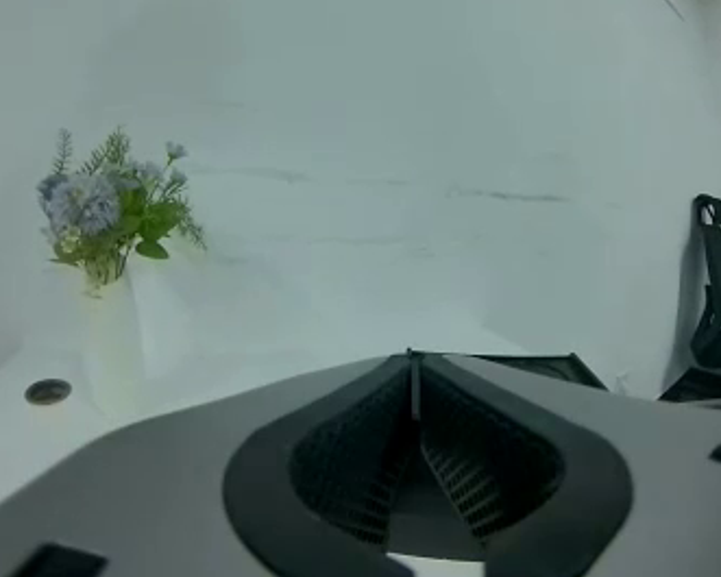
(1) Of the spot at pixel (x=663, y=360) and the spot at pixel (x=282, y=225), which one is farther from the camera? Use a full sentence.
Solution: Depth comparison of the spot at pixel (x=282, y=225) and the spot at pixel (x=663, y=360): the farther is the spot at pixel (x=663, y=360).
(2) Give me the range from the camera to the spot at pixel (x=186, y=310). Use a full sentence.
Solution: The spot at pixel (x=186, y=310) is at a depth of 50.5cm.
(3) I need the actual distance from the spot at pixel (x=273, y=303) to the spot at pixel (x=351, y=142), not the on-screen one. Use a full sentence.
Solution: The straight-line distance between the spot at pixel (x=273, y=303) and the spot at pixel (x=351, y=142) is 29.7cm.
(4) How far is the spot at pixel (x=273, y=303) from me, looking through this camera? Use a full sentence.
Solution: The photo places the spot at pixel (x=273, y=303) at a depth of 54.9cm.
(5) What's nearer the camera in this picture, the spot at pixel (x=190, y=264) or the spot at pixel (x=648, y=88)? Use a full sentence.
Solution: From the camera's viewpoint, the closer of the spot at pixel (x=190, y=264) and the spot at pixel (x=648, y=88) is the spot at pixel (x=190, y=264).
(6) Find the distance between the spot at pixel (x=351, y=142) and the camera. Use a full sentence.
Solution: The spot at pixel (x=351, y=142) appears at a camera distance of 51.5cm.
